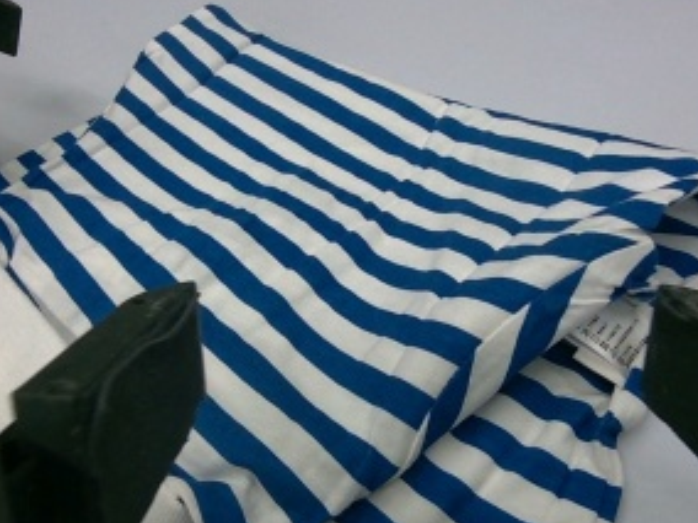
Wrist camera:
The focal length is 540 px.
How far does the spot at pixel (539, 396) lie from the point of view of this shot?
About 15.3 centimetres.
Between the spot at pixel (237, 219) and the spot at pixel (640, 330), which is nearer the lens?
The spot at pixel (640, 330).
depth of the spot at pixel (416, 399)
About 13.8 centimetres.
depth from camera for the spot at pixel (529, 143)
About 20.7 centimetres.
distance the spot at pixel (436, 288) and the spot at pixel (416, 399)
About 3.9 centimetres.
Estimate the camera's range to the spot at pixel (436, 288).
About 16.4 centimetres.
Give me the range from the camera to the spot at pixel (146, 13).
About 39.8 centimetres.
